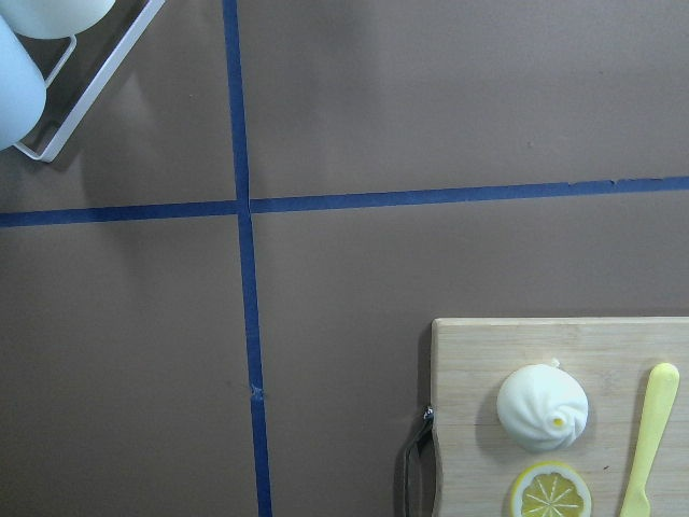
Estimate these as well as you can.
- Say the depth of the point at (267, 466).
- About 36.7 centimeters.
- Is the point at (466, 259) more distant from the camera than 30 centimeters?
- yep
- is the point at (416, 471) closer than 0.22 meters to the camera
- nope
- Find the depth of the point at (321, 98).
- It's about 35.0 centimeters away.
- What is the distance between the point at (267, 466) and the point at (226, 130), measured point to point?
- The distance is about 24.4 centimeters.
